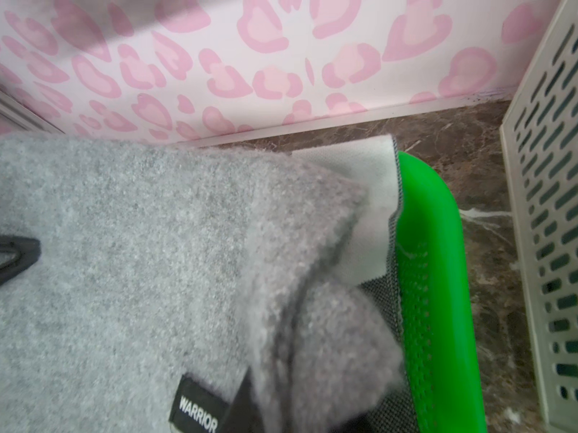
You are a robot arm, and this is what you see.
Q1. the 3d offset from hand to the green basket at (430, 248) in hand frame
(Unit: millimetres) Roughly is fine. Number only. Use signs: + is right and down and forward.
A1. [+88, -1, +70]

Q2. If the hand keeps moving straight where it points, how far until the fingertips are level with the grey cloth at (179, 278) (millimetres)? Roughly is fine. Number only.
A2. 52

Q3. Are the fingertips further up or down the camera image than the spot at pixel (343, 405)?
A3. up

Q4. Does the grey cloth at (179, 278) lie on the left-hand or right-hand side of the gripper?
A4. left

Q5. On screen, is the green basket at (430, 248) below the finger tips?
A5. no

